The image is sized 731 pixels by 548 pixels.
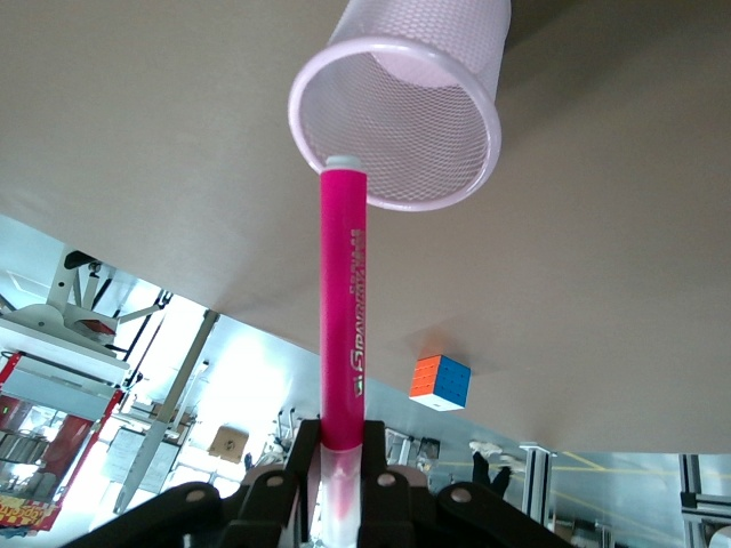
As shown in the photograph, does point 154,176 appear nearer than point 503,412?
Yes

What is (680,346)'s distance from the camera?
1.488 ft

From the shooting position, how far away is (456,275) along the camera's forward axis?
0.45 metres

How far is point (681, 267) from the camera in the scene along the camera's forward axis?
1.139 feet

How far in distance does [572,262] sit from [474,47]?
0.869 feet

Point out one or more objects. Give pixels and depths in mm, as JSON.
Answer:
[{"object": "pink cup", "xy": [400, 126], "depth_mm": 230}, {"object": "colour cube", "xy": [439, 381], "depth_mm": 625}, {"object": "pink marker", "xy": [344, 308], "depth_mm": 140}]

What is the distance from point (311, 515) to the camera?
0.454ft

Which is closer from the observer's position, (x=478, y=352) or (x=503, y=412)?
(x=478, y=352)

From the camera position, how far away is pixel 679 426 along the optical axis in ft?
2.19

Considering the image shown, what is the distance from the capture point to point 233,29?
0.26 metres

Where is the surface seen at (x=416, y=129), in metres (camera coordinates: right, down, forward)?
(0.025, -0.078, 0.230)

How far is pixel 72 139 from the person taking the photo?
408 millimetres

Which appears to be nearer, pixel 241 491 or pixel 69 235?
pixel 241 491

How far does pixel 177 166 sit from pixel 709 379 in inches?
24.04

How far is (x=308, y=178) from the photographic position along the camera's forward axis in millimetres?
370

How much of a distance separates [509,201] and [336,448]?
9.84 inches

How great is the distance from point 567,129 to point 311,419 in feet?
0.74

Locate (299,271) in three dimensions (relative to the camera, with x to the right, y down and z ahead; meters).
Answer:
(-0.083, -0.009, 0.531)
